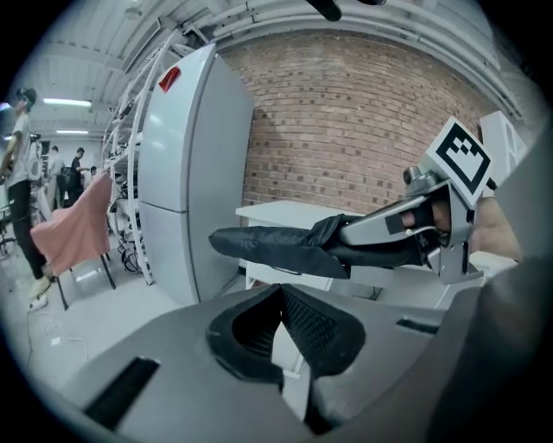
Distance of the spot at pixel (164, 193) from the lens?
Roughly 20.0 inches.

Is the camera closer to the point at pixel (276, 247) than to the spot at pixel (386, 254)? Yes or no?
No.

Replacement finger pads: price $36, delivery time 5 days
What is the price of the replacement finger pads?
$36

Quick one: depth of the spot at pixel (256, 280)?
Roughly 21.8 inches.

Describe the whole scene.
A wide, fisheye view shows an indoor workspace with a tall pale cabinet or fridge in front of a brick wall. Dark gripper jaws are at the bottom, and another gripper device with a black-and-white marker reaches in from the right. On the left there are white shelves, a chair with a pink covering and several people.

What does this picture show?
It shows a gripper's view of a busy indoor room, with a second gripper device held nearby and people in the background.

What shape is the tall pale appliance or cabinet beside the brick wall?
A tall rectangular box

